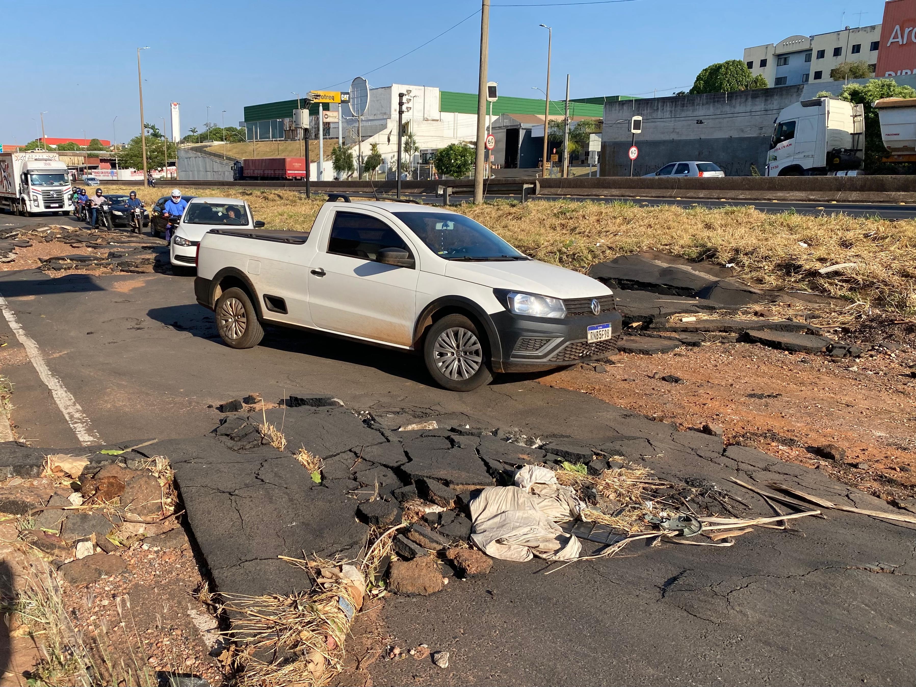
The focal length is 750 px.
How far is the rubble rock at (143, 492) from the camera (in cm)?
448.0
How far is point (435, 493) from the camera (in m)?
4.613
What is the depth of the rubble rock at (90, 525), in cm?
414.1
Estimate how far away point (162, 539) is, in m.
4.148
